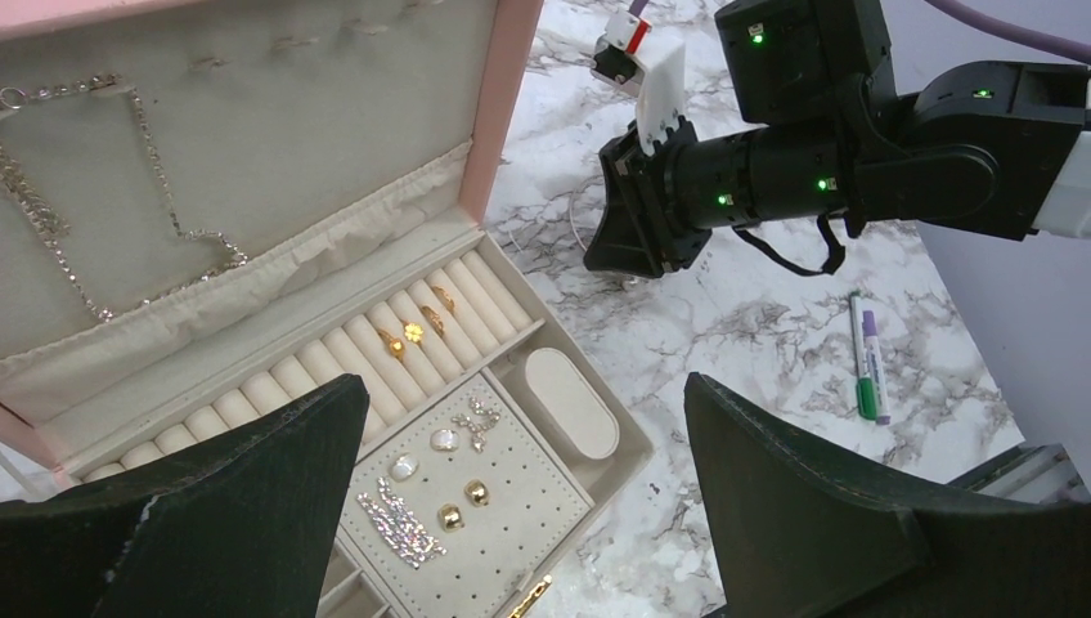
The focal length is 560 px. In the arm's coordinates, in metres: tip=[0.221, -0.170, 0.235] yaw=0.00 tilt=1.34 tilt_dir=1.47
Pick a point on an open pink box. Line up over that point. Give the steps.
Open pink box: pixel (511, 77)
Spot straight below the gripper: (412, 473)
Error right in the picture ~ 0.007 m
Error up in the picture ~ 0.160 m
Picture right, in the arm's axes = (cos(yaw), sin(yaw)) = (cos(0.00), sin(0.00)) = (1.000, 0.000)
Picture up, in the arm's axes = (-sin(yaw), cos(yaw)) = (0.000, 1.000)
Move = error right * picture right + error up * picture up = 0.007 * (1.000, 0.000) + 0.160 * (0.000, 1.000) = (0.007, 0.160) m
Goal = tip + move = (0.221, -0.170) + (0.007, 0.160) = (0.228, -0.010) m
Length of the move = sqrt(0.007**2 + 0.160**2) = 0.160 m
Already lined up (within 0.02 m)? 0.160 >= 0.02, so no
